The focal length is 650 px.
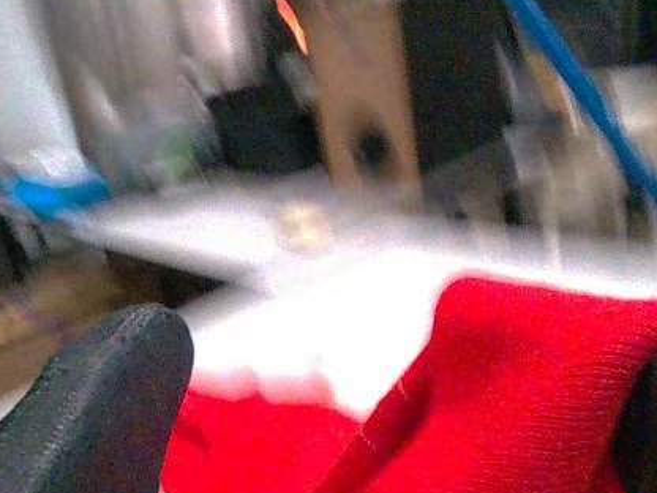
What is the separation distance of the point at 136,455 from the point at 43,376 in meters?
0.015

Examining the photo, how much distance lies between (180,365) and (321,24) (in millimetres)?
1009

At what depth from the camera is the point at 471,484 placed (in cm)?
8.9

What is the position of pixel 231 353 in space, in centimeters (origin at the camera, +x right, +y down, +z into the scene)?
(-9.8, 10.7, 63.4)

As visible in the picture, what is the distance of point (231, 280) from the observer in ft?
2.848

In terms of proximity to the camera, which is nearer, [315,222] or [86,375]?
[86,375]

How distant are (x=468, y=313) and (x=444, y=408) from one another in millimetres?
17

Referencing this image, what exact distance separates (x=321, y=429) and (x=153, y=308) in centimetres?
37.2

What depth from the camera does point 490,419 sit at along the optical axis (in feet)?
0.299

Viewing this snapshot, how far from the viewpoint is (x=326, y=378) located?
548mm

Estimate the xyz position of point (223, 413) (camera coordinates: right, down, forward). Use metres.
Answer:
(-0.080, 0.126, 0.476)

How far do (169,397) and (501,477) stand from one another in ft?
0.156

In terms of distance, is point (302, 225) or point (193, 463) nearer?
point (193, 463)

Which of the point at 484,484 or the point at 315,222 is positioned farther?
the point at 315,222

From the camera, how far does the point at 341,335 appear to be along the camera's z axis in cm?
56.8

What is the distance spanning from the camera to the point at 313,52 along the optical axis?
3.513 ft

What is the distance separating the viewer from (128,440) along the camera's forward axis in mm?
73

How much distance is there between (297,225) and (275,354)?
1.171ft

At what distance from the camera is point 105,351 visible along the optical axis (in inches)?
2.96

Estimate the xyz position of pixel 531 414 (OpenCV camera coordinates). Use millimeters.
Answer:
(27, 23, 85)

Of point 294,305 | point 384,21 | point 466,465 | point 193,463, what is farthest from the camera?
point 384,21

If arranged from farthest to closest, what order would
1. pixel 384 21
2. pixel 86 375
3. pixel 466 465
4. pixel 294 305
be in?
pixel 384 21
pixel 294 305
pixel 466 465
pixel 86 375

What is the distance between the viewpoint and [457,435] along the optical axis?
97 mm
